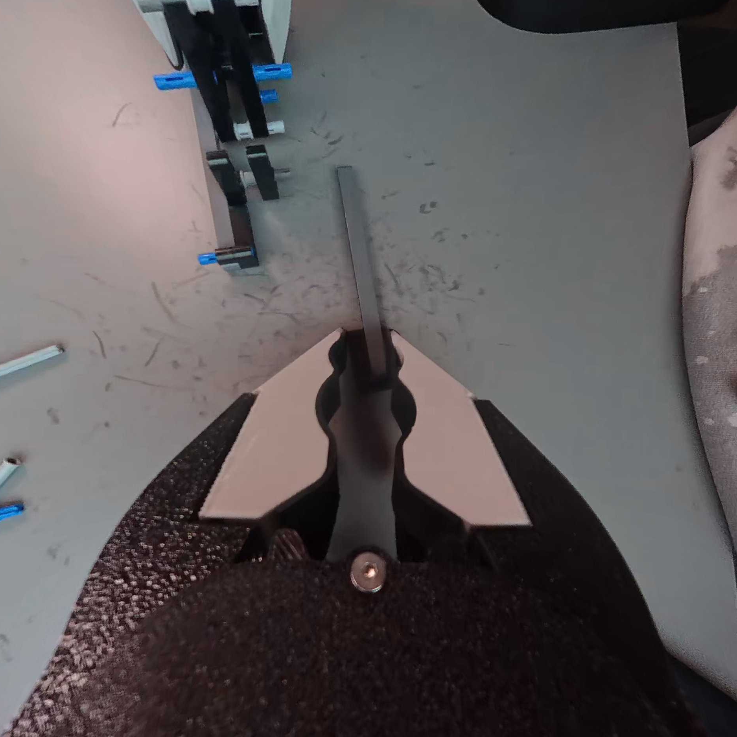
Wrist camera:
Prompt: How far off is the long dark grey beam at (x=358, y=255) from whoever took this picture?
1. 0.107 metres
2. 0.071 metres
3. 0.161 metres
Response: 3

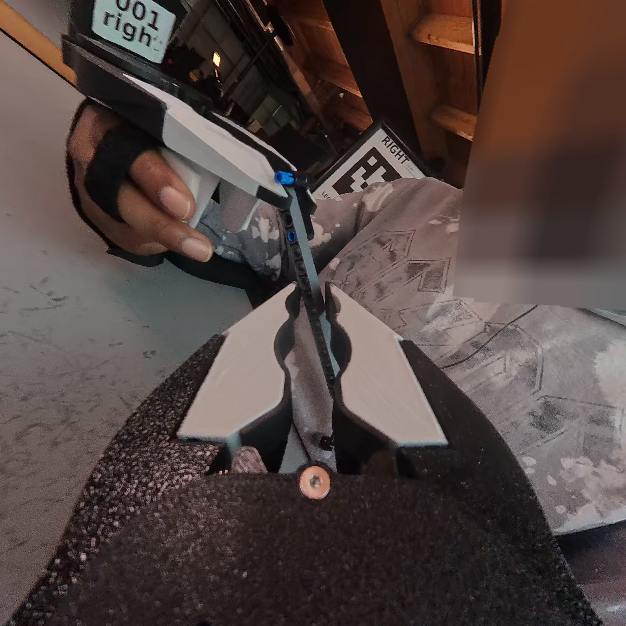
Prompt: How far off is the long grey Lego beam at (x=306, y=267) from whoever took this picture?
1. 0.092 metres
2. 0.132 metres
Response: 2

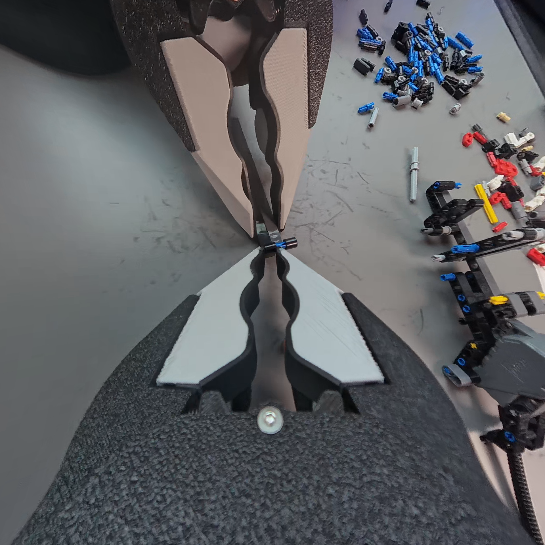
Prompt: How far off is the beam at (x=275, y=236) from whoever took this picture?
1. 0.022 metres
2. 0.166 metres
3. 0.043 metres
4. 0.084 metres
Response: 2

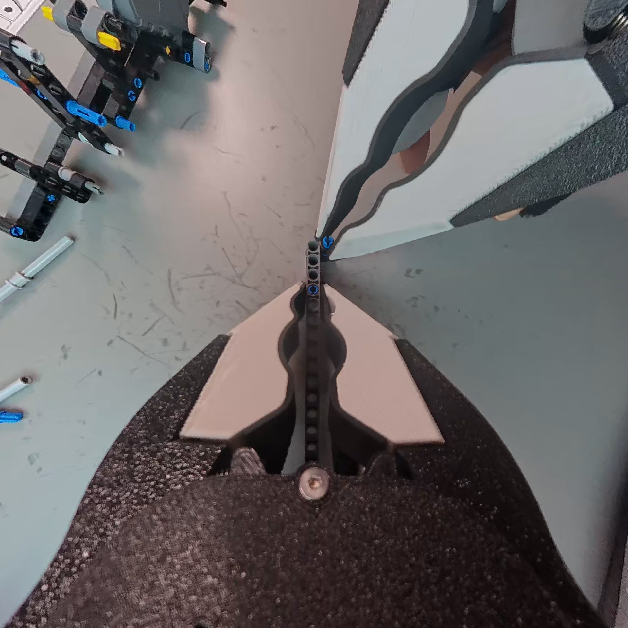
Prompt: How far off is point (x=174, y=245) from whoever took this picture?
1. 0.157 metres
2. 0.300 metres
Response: 1

